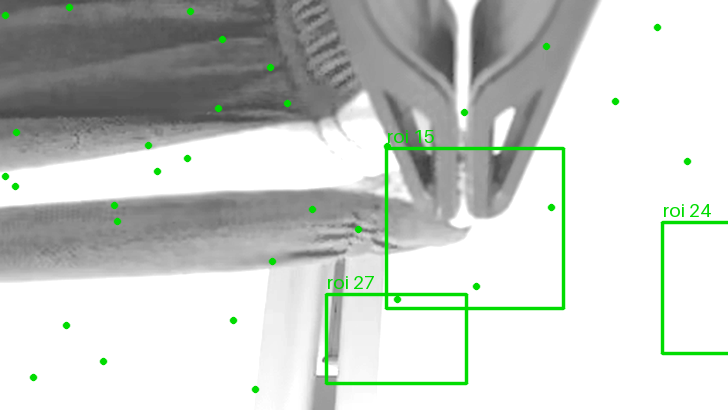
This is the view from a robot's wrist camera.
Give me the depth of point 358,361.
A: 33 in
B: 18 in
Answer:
B
